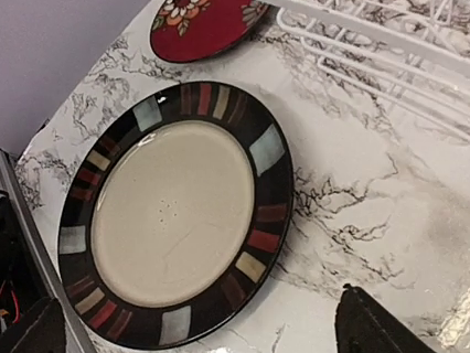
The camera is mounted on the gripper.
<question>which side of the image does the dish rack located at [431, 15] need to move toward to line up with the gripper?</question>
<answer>Left</answer>
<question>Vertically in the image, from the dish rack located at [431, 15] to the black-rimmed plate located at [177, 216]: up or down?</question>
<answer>Down</answer>
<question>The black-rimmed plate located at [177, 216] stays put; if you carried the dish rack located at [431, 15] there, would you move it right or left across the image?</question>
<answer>Left</answer>
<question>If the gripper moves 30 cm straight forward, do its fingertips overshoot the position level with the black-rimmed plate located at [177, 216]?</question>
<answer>Yes</answer>
